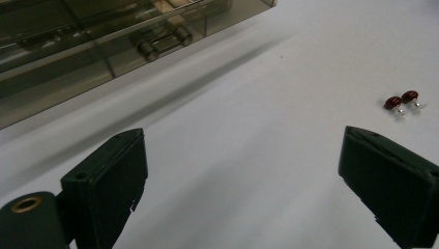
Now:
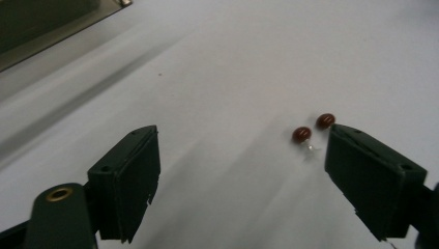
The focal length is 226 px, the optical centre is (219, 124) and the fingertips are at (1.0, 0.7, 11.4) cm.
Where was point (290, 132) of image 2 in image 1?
[384, 100]
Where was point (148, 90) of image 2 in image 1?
[275, 66]
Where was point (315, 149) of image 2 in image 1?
[405, 113]
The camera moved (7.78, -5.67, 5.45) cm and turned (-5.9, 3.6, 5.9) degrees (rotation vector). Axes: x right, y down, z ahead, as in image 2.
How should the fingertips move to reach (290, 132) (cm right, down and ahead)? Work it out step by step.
Match in image 1: (384, 100)
Lens distortion: small
Corrected for the turn = (384, 100) rotated by (5.9, -3.6, -5.9) degrees = (362, 62)
Disparity in x = 362 - 290 = 72 px
Pixels from centre = 362 - 219 = 143 px
Depth = (focal length * move right - pixels from centre * move ahead) / disparity = (226 * 7.78 - 143 * 5.45) / 72 = (1758.28 - 779.35) / 72 = 978.93 / 72 = 13.6 cm
Right of the camera = (x - centre x) * depth / focal length = (290 - 219) * 13.6 / 226 = 4.3 cm
Down from the camera = (y - centre y) * depth / focal length = (132 - 124) * 13.6 / 226 = 0.5 cm
From the fingertips = (right, down, depth) - fingertips = (4.3, 0.5, 13.6) - (1.0, 0.7, 11.4) = (3.3, -0.2, 2.2) cm
Between the fingers? no
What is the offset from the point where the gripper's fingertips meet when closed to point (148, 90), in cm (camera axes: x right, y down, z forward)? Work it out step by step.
Match in image 1: (275, 66)
Lens distortion: small
Corrected for the turn = (275, 66) rotated by (5.9, -3.6, -5.9) degrees = (254, 36)
Disparity in x = 254 - 148 = 106 px
Pixels from centre = 254 - 219 = 35 px
Depth = (focal length * move right - pixels from centre * move ahead) / disparity = (226 * 7.78 - 35 * 5.45) / 106 = (1758.28 - 190.75) / 106 = 1567.53 / 106 = 14.8 cm
Right of the camera = (x - centre x) * depth / focal length = (148 - 219) * 14.8 / 226 = -4.6 cm
Down from the camera = (y - centre y) * depth / focal length = (90 - 124) * 14.8 / 226 = -2.2 cm
From the fingertips = (right, down, depth) - fingertips = (-4.6, -2.2, 14.8) - (1.0, 0.7, 11.4) = (-5.6, -2.9, 3.4) cm
Between the fingers? no
